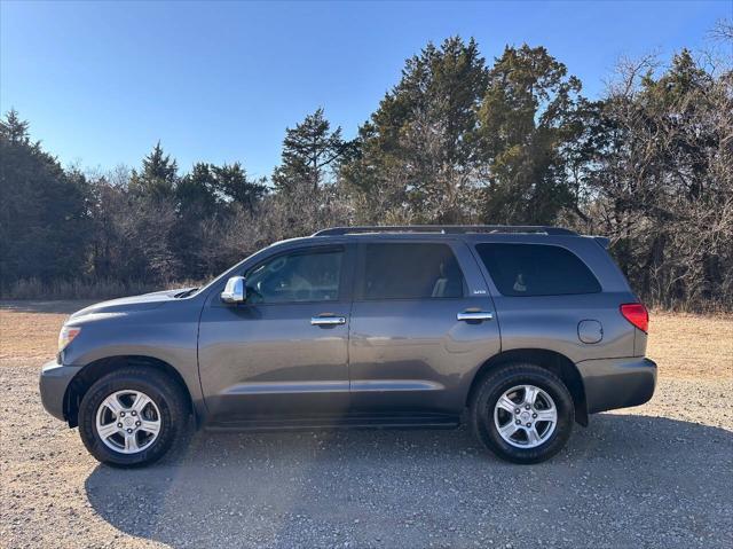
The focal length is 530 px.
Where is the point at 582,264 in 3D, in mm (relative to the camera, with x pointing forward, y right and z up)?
(4688, 1894, 90)

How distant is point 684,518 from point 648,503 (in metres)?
0.24

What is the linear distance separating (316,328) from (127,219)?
103 feet

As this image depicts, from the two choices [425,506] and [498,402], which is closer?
[425,506]

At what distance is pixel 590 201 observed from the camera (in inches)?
860

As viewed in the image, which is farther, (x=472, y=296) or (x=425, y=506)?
(x=472, y=296)

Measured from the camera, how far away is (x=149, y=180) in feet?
129

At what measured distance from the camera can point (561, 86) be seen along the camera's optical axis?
76.1ft

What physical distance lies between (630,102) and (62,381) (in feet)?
67.3

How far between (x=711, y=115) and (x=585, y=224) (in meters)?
5.98

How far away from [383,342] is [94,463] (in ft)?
8.81

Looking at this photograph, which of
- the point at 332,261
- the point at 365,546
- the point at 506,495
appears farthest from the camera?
the point at 332,261

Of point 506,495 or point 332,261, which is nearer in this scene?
point 506,495

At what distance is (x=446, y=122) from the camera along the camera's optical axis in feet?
94.5

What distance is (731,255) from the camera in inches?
659

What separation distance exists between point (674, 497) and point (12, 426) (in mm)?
6144

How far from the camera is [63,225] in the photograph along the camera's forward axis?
1284 inches

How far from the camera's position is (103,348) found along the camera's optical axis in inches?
171

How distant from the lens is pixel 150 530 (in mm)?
3465

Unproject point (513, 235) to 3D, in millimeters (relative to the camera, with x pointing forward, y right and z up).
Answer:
(4770, 1313, 348)

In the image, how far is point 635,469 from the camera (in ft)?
14.4

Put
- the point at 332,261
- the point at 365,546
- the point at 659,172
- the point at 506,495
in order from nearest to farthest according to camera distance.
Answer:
the point at 365,546 → the point at 506,495 → the point at 332,261 → the point at 659,172

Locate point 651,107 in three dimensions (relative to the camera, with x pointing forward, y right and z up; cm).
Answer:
(1883, 1003, 589)
